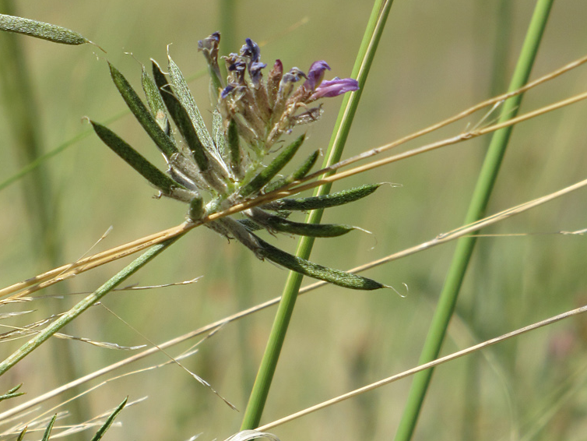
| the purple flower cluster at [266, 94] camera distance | 136 mm. |
